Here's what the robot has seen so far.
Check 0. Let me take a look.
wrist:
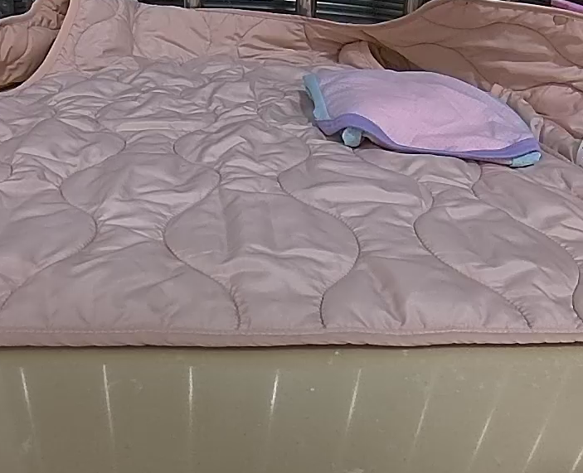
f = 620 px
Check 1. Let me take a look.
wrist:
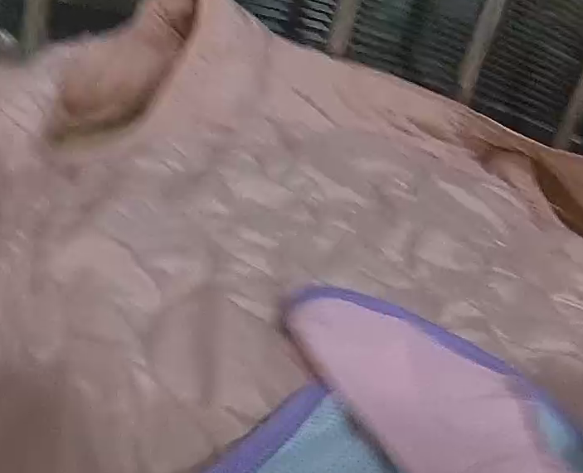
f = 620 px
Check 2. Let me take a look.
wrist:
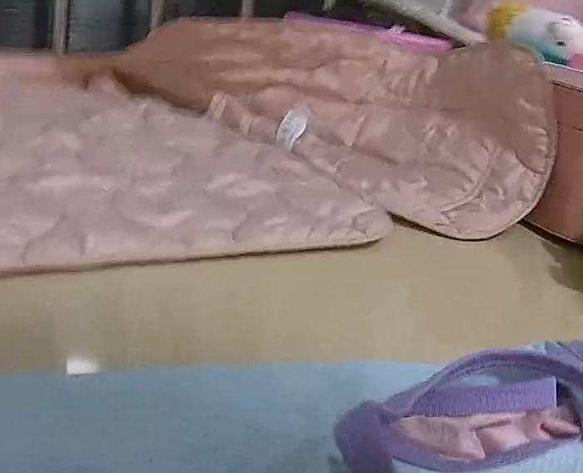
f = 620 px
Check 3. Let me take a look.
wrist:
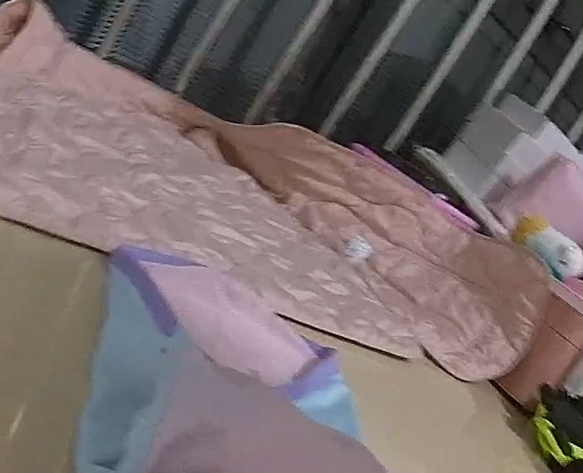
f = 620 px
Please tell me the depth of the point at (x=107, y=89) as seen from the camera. It's about 84.5 centimetres away.
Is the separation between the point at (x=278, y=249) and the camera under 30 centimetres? No
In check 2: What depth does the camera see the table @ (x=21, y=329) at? I'd say 24.6 centimetres.
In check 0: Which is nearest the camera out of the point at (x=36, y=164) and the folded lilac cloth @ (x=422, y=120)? The point at (x=36, y=164) is nearer the lens.
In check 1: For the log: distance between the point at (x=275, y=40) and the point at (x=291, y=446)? They're about 39.2 centimetres apart.
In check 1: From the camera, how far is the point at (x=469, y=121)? Approximately 56.1 centimetres.
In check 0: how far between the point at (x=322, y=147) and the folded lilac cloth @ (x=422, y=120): It's about 8.0 centimetres.
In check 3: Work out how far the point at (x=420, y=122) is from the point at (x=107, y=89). I'd say 58.3 centimetres.
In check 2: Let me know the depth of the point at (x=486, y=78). Close to 56.3 centimetres.
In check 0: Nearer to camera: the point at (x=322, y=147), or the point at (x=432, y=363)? The point at (x=432, y=363) is nearer.
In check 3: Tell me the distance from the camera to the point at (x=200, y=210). I'd say 58.9 centimetres.
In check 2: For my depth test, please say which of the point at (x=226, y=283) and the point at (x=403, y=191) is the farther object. The point at (x=403, y=191), I'd say.
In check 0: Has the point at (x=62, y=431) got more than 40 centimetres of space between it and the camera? No
